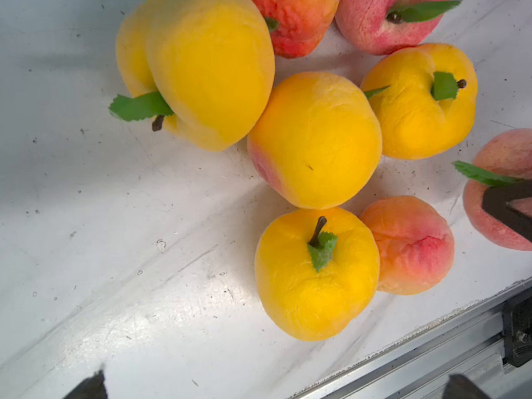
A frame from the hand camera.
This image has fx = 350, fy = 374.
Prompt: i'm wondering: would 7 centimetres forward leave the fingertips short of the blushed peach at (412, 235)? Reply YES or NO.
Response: YES

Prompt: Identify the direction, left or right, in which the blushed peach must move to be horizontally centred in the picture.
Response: Left

